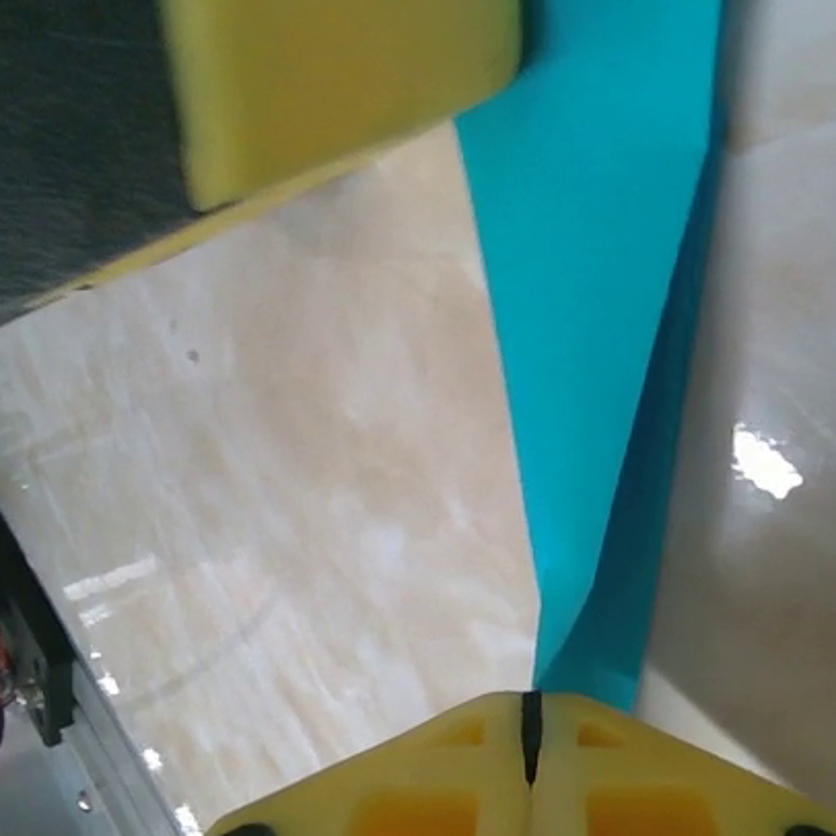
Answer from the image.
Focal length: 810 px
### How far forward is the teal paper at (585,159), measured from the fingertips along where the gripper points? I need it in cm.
That'd be 2 cm.

